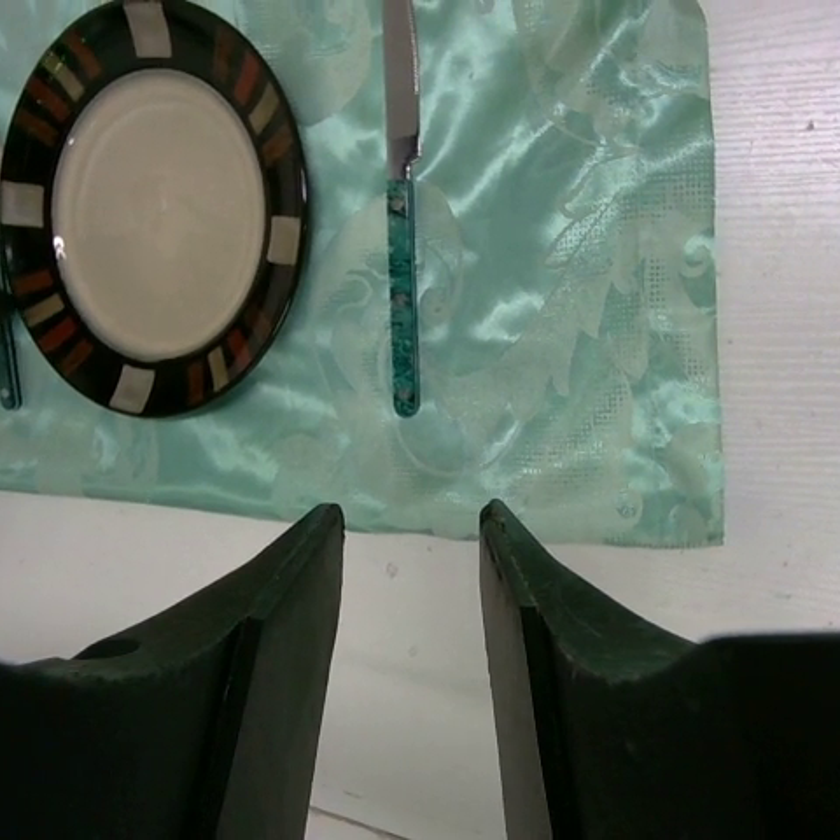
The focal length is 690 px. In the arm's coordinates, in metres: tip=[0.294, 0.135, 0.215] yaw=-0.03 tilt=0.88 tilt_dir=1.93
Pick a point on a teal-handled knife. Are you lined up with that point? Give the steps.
Teal-handled knife: at (401, 51)
Spot straight below the gripper: (590, 436)
Gap right in the image: about -0.086 m
Gap up in the image: about 0.179 m
Image right, in the arm's axes = (cos(yaw), sin(yaw)) = (cos(-0.03), sin(-0.03)) = (1.000, -0.030)
Image up, in the arm's axes = (-sin(yaw), cos(yaw)) = (0.030, 1.000)
Move = gap right * image right + gap up * image up = -0.086 * (1.000, -0.030) + 0.179 * (0.030, 1.000) = (-0.081, 0.182) m
Target = tip + move = (0.294, 0.135) + (-0.081, 0.182) = (0.213, 0.317) m
Length of the move = sqrt((-0.081)^2 + 0.182^2) = 0.199 m
Lined up (within 0.02 m)? 0.199 >= 0.02, so no
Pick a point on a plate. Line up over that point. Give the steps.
Plate: at (153, 205)
Spot straight below the gripper: (590, 436)
Gap right in the image: about -0.246 m
Gap up in the image: about 0.126 m
Image right, in the arm's axes = (cos(yaw), sin(yaw)) = (cos(-0.03), sin(-0.03)) = (1.000, -0.030)
Image up, in the arm's axes = (-sin(yaw), cos(yaw)) = (0.030, 1.000)
Move = gap right * image right + gap up * image up = -0.246 * (1.000, -0.030) + 0.126 * (0.030, 1.000) = (-0.242, 0.133) m
Target = tip + move = (0.294, 0.135) + (-0.242, 0.133) = (0.052, 0.268) m
Length of the move = sqrt((-0.242)^2 + 0.133^2) = 0.276 m
Lined up already (within 0.02 m)? 0.276 >= 0.02, so no
